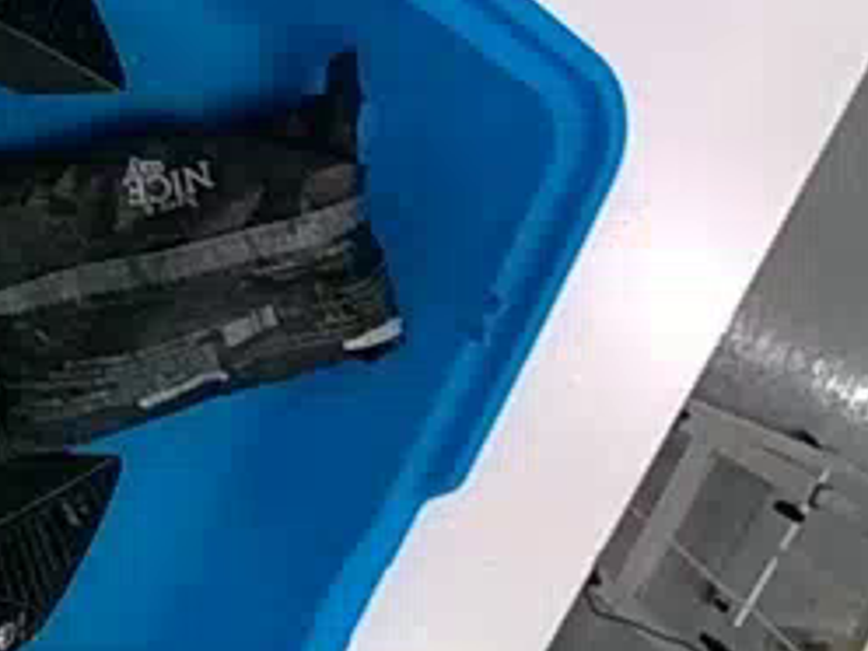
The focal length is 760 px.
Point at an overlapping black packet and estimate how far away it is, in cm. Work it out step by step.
Location: (141, 271)
Edge pixels: (113, 134), (180, 406)
Span in pixels = √((180 − 113)² + (406 − 134)²) = 280 px
True span ≈ 7.2 cm
Depth = focal length × true span / span in pixels = 760 × 7.2 / 280 = 19.5 cm
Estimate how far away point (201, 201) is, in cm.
18.4
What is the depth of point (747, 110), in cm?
32.0
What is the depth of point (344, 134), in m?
0.20
